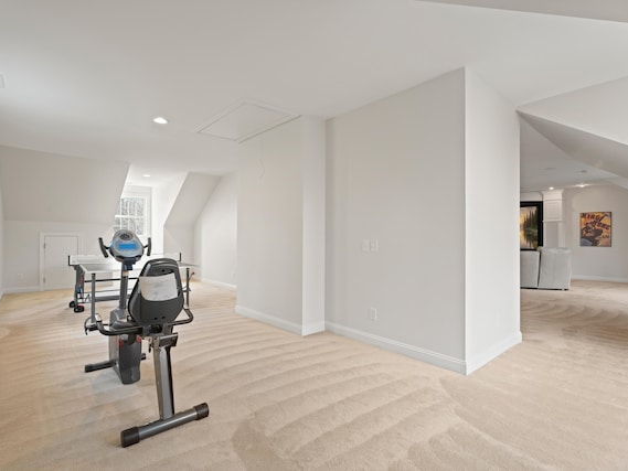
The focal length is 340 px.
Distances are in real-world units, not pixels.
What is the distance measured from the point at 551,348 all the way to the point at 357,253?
210cm

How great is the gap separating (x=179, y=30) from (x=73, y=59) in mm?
1075

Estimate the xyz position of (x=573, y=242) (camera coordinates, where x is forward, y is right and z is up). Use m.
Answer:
(9.80, 7.15, -0.19)

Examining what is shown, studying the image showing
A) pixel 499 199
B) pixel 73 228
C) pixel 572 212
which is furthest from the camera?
pixel 572 212

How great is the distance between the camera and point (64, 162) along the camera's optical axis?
19.9 ft

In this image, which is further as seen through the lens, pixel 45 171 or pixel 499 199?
pixel 45 171

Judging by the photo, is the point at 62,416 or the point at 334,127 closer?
the point at 62,416

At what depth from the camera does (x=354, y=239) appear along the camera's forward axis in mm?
3781

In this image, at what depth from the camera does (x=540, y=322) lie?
14.9 ft

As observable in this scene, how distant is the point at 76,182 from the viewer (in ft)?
21.3

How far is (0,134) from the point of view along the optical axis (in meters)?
4.74

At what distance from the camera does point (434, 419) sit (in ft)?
6.89

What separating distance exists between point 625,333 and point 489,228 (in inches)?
94.5

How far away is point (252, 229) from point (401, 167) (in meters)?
2.29

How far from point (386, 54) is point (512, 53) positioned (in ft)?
3.11

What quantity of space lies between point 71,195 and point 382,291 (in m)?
6.53

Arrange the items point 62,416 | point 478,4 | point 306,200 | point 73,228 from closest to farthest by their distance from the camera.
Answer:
point 478,4
point 62,416
point 306,200
point 73,228

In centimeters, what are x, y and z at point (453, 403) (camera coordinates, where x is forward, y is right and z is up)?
(232, 92, -111)

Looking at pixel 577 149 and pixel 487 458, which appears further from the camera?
pixel 577 149

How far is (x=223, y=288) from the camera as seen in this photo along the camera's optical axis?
24.4 ft

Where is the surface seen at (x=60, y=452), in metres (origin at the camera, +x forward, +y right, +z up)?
(1.69, -1.29, -1.10)

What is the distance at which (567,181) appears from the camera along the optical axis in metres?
8.44

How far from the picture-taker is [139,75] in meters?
3.00
